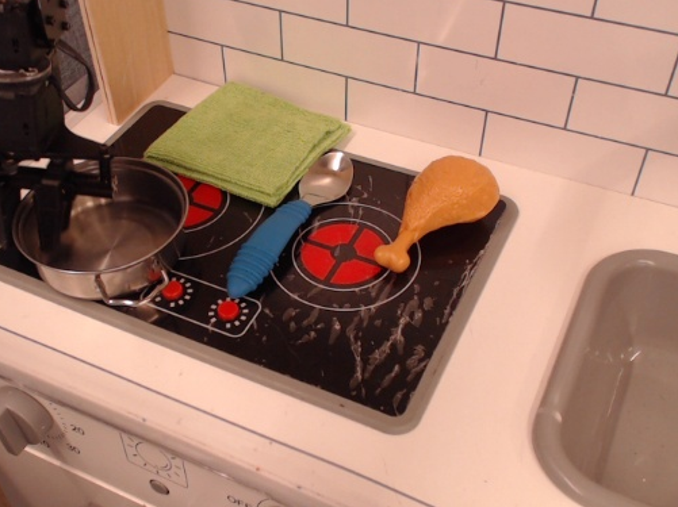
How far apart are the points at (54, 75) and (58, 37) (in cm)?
2.8
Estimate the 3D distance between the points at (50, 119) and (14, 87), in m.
0.037
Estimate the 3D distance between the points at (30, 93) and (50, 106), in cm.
3.0
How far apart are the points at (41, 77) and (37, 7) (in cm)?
3.7
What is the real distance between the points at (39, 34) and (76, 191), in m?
0.089
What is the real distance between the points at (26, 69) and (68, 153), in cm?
5.0
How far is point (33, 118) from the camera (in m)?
0.441
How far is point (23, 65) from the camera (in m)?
0.425
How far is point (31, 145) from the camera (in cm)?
44.9
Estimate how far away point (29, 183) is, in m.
0.470
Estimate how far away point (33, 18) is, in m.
0.421
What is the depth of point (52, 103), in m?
0.464
